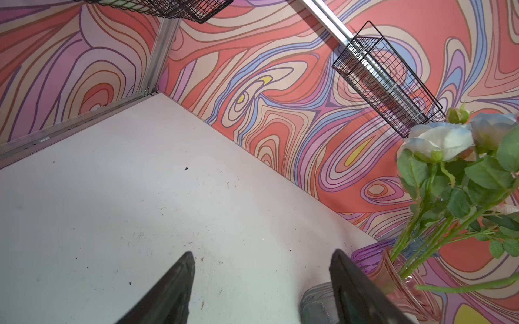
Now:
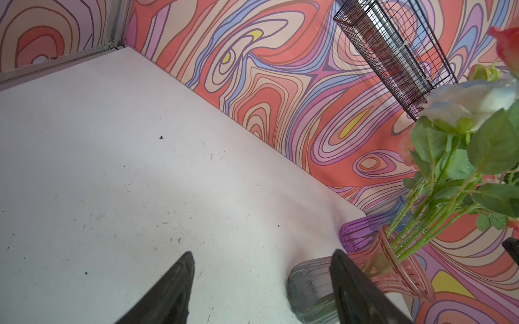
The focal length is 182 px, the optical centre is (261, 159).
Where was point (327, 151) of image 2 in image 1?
[334, 178]
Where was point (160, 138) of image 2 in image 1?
[186, 168]
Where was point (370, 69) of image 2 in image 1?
[368, 104]
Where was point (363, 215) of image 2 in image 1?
[375, 241]
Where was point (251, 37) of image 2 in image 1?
[262, 82]
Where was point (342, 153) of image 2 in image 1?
[349, 180]
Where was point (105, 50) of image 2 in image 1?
[141, 95]
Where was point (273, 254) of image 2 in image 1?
[286, 277]
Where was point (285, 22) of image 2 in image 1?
[291, 69]
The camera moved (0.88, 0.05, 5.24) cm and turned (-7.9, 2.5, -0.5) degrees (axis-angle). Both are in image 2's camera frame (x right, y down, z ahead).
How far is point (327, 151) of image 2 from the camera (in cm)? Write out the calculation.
In image 1: (334, 178)
Lens distortion: small
Corrected for the turn = (334, 178) rotated by (7.9, -2.5, 0.5) degrees = (325, 153)
Parallax in x = 325 - 327 = -2 px, too small to triangulate
Estimated depth ≈ 73.6 cm
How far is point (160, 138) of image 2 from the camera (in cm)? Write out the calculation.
In image 1: (186, 168)
Lens distortion: small
Corrected for the turn = (186, 168) rotated by (7.9, -2.5, 0.5) degrees = (176, 142)
Parallax in x = 176 - 160 = 16 px
Pixels from centre = 176 - 261 = -85 px
Depth = (focal length · move right - pixels from centre · move ahead) / parallax = (182 · 0.88 - (-85) · 5.24) / 16 = (160.16 - (-445.4)) / 16 = 605.56 / 16 = 37.8 cm
